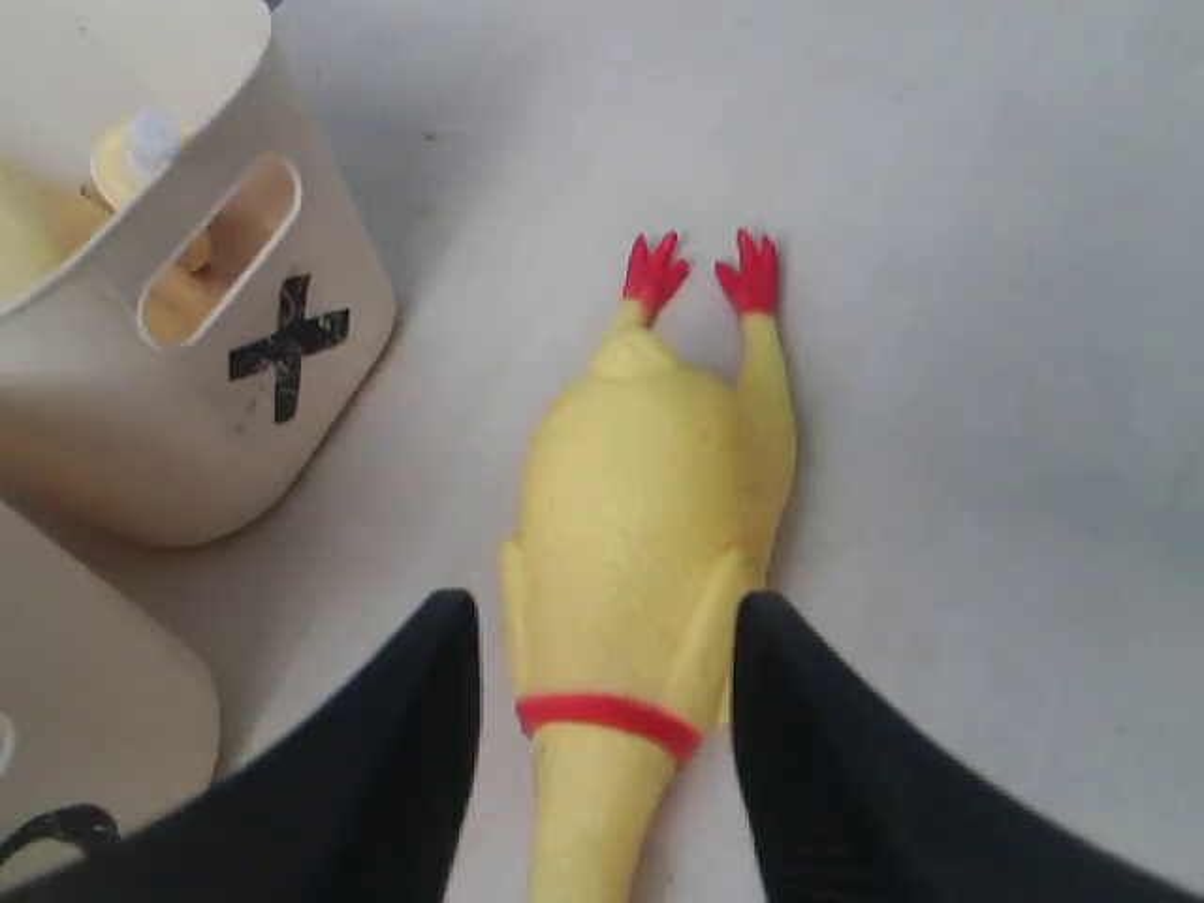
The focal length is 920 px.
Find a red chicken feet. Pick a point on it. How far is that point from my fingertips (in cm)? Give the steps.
Where the fingertips would meet: pixel (612, 657), depth: about 12.0 cm
Red chicken feet: pixel (749, 286), depth: about 37.8 cm
Forward = object depth - fingertip depth = 37.8 - 12.0 = 25.8 cm
Right of the fingertips: about 6.0 cm
Down from the fingertips: about -8.2 cm
Total distance = sqrt(forward^2 + right^2 + down^2) = sqrt(25.8^2 + 6.0^2 + (-8.2)^2) = 27.7 cm
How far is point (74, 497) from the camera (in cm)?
32.0
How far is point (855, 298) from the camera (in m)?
0.374
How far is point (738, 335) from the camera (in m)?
0.375
